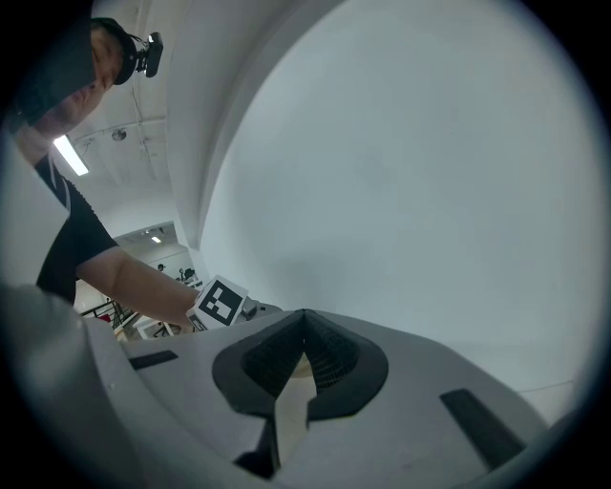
What distance is the spot at pixel [255, 137] from the camera at in cm? A rough figure will do. Digits only.

25

What is the depth value of the spot at pixel [351, 157] in cm? A rough figure will do. Digits only.

14

From where this photo was taken, how far away is the spot at pixel [429, 188] in cm? A rough figure will do. Digits only.

9

How far into the scene is the spot at pixel [346, 216], counting from the camera in cm? A rough figure will do. Digits only.

16

